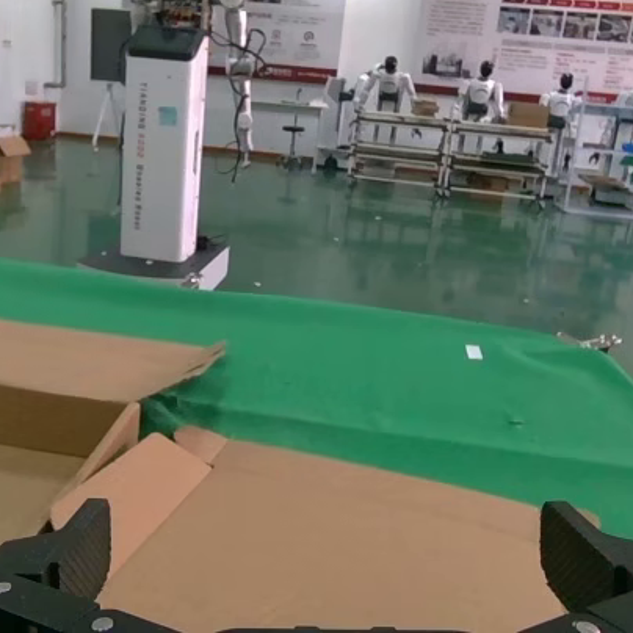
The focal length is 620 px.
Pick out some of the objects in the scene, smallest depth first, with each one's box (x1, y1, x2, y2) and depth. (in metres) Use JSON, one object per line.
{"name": "brown cardboard box", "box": [52, 429, 562, 633], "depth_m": 0.366}
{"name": "white robot", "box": [534, 74, 581, 171], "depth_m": 6.102}
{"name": "metal workbench", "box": [445, 121, 558, 208], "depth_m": 6.204}
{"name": "brown cardboard box", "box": [508, 102, 550, 130], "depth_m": 6.221}
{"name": "white robot", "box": [453, 61, 505, 154], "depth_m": 6.290}
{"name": "white robot", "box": [354, 56, 415, 144], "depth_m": 6.379}
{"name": "metal workbench", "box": [348, 111, 450, 196], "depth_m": 6.598}
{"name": "red box", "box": [22, 102, 56, 141], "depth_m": 6.760}

